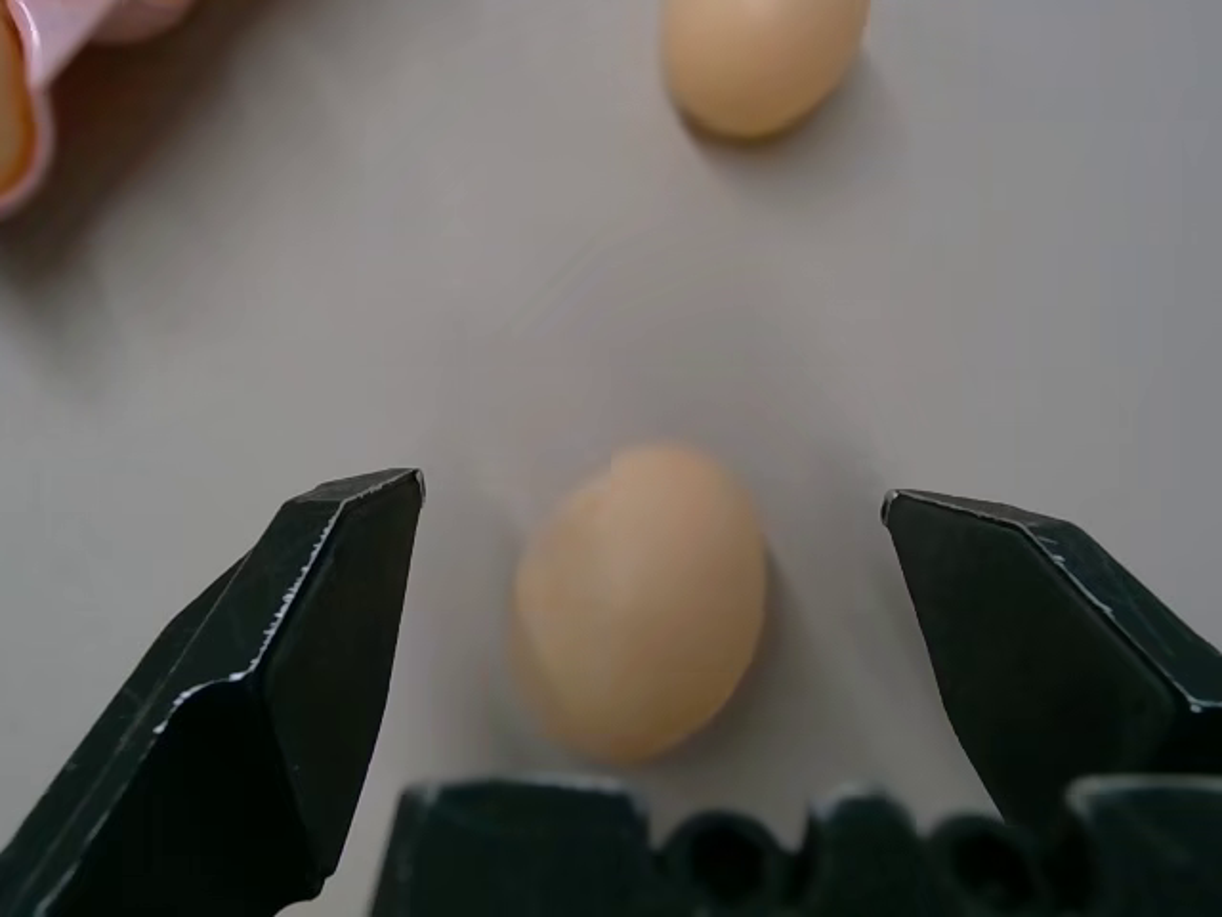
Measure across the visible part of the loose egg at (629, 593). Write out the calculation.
Real size ≈ 3.7 cm
Endpoints: (548, 518), (734, 691)
Size in pixels = √((734 - 548)² + (691 - 518)²) = 254 px
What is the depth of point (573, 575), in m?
0.104
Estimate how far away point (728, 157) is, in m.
0.149
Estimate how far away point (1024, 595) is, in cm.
7.1
